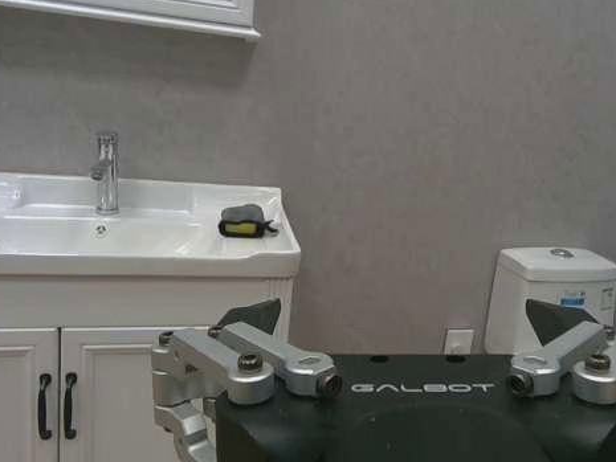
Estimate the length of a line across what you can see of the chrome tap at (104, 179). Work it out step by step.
Real span ~ 19.6 cm
Edge pixels: (103, 131), (105, 215)
Span in pixels = sqrt((105 - 103)**2 + (215 - 131)**2) = 84 px
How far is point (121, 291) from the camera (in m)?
0.869
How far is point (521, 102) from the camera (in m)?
1.525
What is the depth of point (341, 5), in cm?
132.8
